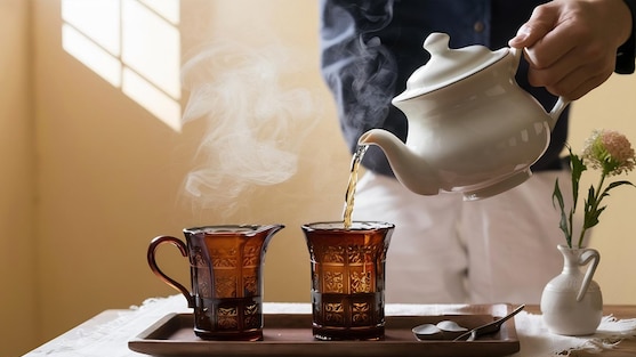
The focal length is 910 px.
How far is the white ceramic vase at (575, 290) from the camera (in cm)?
122.5
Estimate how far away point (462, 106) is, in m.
1.13
